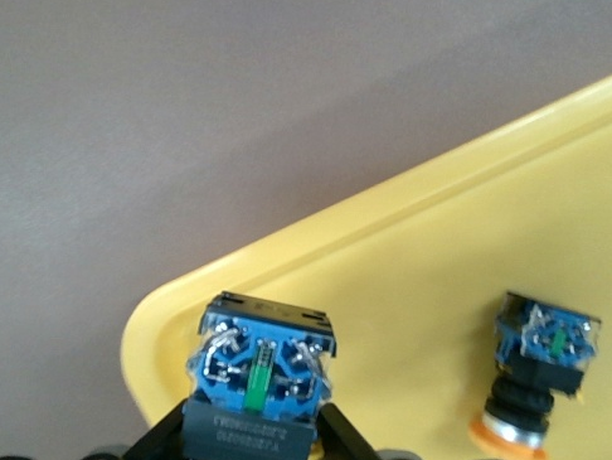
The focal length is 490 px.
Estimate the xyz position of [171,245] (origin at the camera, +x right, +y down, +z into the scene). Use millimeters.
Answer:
(-65, 7, 235)

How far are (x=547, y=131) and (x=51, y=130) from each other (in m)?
0.222

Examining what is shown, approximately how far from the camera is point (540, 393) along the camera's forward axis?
0.224 m

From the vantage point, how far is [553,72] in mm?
235

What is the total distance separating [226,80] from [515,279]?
0.563 feet

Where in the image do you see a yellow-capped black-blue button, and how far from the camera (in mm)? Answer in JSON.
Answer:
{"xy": [260, 382], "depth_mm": 123}

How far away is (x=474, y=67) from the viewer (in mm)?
233

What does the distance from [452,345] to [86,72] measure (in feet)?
0.726

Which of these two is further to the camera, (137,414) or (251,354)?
(137,414)

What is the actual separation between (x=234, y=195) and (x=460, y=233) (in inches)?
4.38

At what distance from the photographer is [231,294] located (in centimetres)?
14.7

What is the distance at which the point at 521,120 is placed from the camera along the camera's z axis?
0.681ft

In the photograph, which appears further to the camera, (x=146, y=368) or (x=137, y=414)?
(x=137, y=414)

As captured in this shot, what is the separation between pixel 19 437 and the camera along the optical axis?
0.242 metres

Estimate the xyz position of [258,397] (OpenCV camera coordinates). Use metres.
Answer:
(-0.012, 0.043, 0.123)

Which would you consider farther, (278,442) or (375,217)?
(375,217)

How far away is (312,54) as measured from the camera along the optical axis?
0.750ft

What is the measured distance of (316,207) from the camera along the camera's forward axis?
23.6 centimetres
